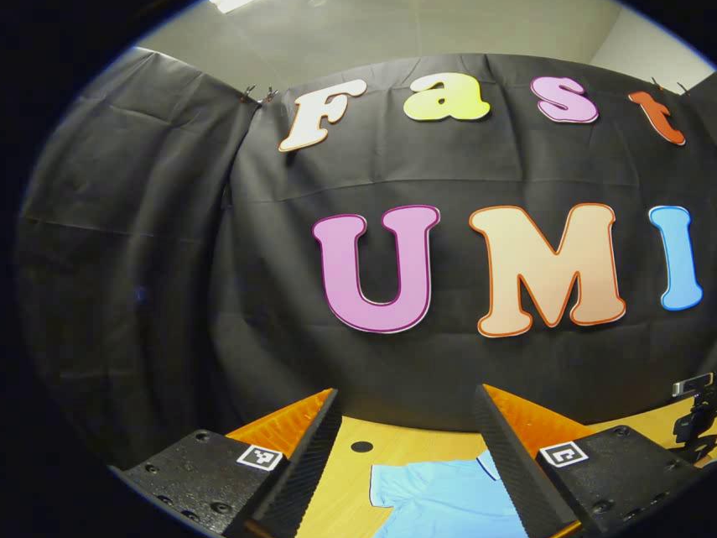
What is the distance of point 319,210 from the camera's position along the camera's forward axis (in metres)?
0.662

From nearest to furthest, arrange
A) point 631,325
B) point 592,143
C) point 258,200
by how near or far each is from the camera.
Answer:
1. point 631,325
2. point 592,143
3. point 258,200

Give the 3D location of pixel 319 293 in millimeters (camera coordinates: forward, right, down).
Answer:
(644, -97, 66)

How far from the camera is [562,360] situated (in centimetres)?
40.1

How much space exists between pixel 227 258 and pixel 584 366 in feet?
3.322

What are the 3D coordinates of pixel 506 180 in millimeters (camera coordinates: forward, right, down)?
(484, 310, -222)

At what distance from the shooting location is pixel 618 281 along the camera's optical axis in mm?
347

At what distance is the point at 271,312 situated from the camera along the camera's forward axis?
28.08 inches

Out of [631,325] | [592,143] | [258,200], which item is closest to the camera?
[631,325]

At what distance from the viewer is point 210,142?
0.753 meters

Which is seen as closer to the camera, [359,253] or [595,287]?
[595,287]

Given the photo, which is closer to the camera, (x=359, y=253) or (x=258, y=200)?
(x=359, y=253)

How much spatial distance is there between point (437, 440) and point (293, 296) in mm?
543

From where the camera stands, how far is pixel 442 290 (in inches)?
20.47

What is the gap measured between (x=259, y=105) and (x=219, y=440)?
1.301 meters

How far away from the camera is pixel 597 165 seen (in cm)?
38.1

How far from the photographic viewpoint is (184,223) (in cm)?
70.1

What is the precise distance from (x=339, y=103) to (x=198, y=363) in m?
1.026

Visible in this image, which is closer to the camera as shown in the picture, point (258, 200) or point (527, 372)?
point (527, 372)

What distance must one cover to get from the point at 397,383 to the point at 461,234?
408 millimetres

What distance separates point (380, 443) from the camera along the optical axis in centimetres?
51.5

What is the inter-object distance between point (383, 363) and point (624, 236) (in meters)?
0.632

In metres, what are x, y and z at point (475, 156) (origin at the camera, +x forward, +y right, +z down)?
(0.518, 0.255, -0.296)
